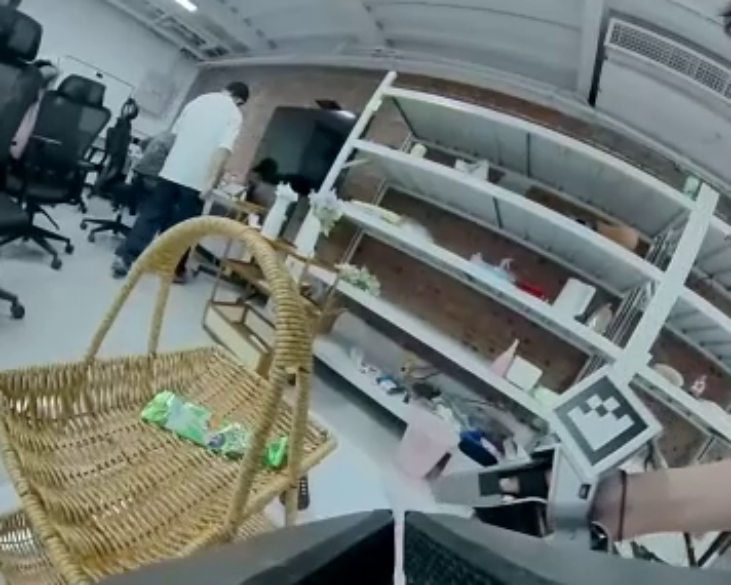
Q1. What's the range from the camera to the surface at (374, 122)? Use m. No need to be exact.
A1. Roughly 2.7 m from the viewpoint.

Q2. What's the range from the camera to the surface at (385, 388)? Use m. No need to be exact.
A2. Roughly 1.7 m from the viewpoint.

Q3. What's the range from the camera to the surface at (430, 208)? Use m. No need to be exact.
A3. Roughly 2.3 m from the viewpoint.

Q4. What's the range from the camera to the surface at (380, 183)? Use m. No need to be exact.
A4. Roughly 2.5 m from the viewpoint.

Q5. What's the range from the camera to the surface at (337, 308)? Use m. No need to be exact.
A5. Roughly 2.1 m from the viewpoint.

